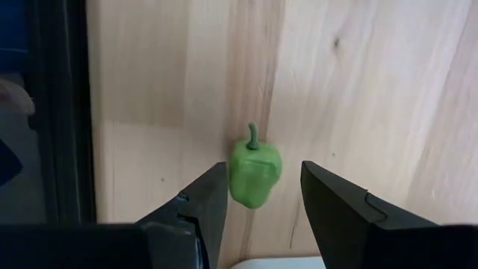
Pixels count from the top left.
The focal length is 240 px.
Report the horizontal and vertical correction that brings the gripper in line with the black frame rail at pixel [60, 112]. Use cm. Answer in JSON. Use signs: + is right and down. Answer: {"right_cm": -10.3, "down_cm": -2.3}
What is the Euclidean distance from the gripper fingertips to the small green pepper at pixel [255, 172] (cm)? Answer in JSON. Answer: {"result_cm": 0.9}
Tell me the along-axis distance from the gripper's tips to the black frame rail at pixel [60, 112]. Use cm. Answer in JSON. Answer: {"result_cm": 2.5}
